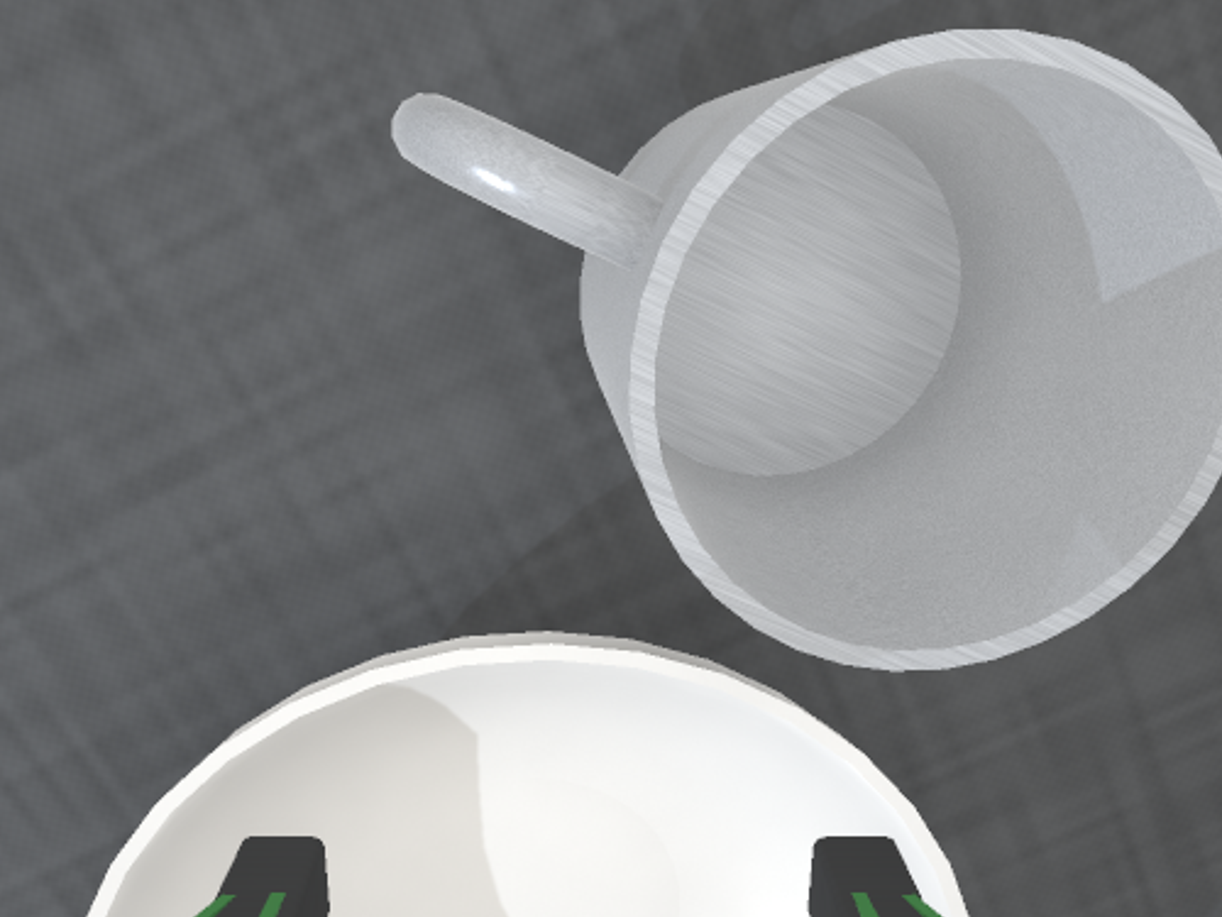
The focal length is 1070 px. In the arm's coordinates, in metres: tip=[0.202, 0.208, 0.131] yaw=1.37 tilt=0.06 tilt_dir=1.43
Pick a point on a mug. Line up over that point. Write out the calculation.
Mug: at (907, 333)
Going straight down, the gripper lands at: (548, 648)
Error right in the image ≈ 0.073 m
Error up in the image ≈ 0.055 m
Image right, in the arm's axes = (cos(yaw), sin(yaw)) = (cos(1.37), sin(1.37)) = (0.199, 0.980)
Image up, in the arm's axes = (-sin(yaw), cos(yaw)) = (-0.980, 0.199)
Move = error right · image right + error up · image up = 0.073 · (0.199, 0.980) + 0.055 · (-0.980, 0.199) = (-0.039, 0.082) m
Target = tip + move = (0.202, 0.208) + (-0.039, 0.082) = (0.163, 0.290) m
Distance to move = √((-0.039)² + 0.082²) = 0.091 m
Already lined up (within 0.02 m)? 0.091 ≥ 0.02, so no
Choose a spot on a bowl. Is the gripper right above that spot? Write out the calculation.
Bowl: at (536, 879)
Going straight down, the gripper lands at: (548, 648)
Error right in the image ≈ -0.003 m
Error up in the image ≈ -0.071 m
Image right, in the arm's axes = (cos(yaw), sin(yaw)) = (cos(1.37), sin(1.37)) = (0.199, 0.980)
Image up, in the arm's axes = (-sin(yaw), cos(yaw)) = (-0.980, 0.199)
Move = error right · image right + error up · image up = -0.003 · (0.199, 0.980) + (-0.071) · (-0.980, 0.199) = (0.069, -0.017) m
Target = tip + move = (0.202, 0.208) + (0.069, -0.017) = (0.271, 0.191) m
Distance to move = √(0.069² + (-0.017)²) = 0.071 m
Lined up (within 0.02 m)? 0.071 ≥ 0.02, so no
